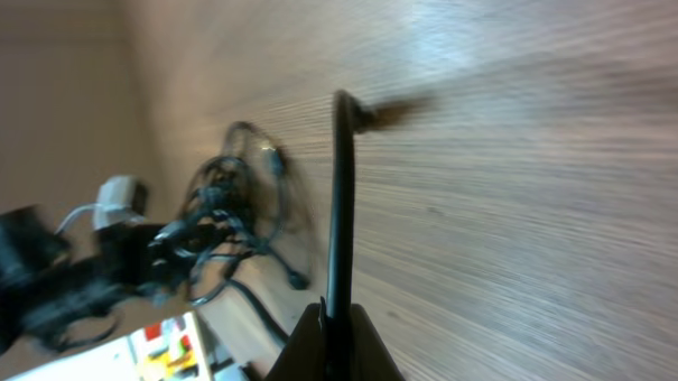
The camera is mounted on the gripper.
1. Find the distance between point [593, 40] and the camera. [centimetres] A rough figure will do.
11 centimetres
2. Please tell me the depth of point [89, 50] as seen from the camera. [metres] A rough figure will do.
0.76 metres
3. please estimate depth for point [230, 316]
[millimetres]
656 millimetres
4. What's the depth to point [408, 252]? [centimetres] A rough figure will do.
21 centimetres
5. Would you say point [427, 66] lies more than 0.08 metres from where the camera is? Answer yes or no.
yes
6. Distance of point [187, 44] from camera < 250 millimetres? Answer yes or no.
no
